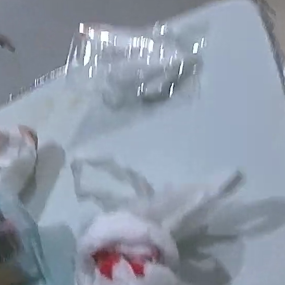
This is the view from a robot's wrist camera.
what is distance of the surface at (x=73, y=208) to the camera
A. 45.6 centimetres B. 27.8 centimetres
B
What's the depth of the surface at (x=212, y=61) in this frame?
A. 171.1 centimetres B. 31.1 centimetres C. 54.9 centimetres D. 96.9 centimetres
B
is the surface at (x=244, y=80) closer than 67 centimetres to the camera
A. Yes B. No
A
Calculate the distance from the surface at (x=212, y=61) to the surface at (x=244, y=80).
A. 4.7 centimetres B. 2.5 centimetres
A
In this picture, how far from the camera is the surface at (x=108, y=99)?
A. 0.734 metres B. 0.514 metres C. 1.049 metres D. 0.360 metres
D
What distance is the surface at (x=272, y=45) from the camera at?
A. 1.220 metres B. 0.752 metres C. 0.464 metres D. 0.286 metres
D
